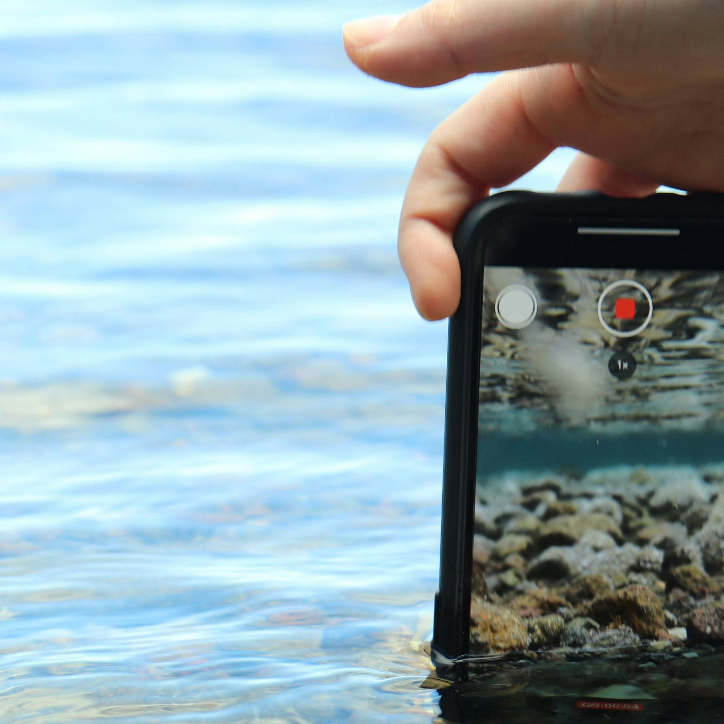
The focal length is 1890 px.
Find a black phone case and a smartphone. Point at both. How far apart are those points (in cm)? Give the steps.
Black phone case: at (472, 367), depth ≈ 45.0 cm
Smartphone: at (617, 451), depth ≈ 45.5 cm
Gap across the image ≈ 4.1 cm
Depth gap = 45.5 - 45.0 = 0.5 cm
Straight-line distance = sqrt(gap across the image^2 + depth gap^2) = sqrt(4.1^2 + 0.5^2) = 4.1 cm
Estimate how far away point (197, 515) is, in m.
0.584
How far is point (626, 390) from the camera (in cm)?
45.3
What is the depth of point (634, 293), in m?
0.453
